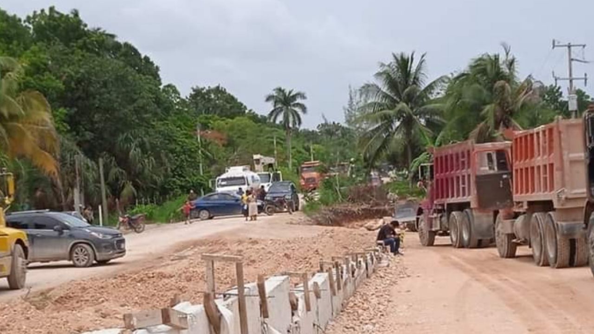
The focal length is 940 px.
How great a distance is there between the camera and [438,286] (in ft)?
57.3

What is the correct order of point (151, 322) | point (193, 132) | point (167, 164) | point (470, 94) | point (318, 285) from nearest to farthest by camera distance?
point (151, 322) < point (318, 285) < point (470, 94) < point (167, 164) < point (193, 132)

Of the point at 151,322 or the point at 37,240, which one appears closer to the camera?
the point at 151,322

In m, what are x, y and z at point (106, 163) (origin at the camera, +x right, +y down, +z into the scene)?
(-10.57, -0.17, 52.12)

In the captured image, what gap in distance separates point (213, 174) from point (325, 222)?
2844 centimetres

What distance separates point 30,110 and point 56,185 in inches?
497

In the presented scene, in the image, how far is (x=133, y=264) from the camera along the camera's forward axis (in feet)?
75.5

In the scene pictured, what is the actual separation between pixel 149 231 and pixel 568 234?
2370 cm

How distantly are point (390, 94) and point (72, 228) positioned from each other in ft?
117

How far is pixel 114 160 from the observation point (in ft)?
173

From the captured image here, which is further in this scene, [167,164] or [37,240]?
[167,164]

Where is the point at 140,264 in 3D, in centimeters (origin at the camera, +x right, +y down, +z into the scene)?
(-377, 234, 2270)

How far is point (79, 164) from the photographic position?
1826 inches

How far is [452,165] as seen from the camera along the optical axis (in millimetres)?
28438

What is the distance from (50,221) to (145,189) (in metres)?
33.6

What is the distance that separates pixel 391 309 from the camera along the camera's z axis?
1443cm

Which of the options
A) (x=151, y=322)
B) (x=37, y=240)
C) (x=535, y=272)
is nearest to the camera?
(x=151, y=322)

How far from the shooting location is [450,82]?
52.9 metres

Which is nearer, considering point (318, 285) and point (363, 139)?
point (318, 285)

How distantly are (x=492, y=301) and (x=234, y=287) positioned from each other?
763cm

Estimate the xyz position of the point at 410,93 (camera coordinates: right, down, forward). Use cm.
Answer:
(675, -435, 5597)

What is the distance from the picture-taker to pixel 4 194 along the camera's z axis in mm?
19203

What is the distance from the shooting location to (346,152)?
213 feet
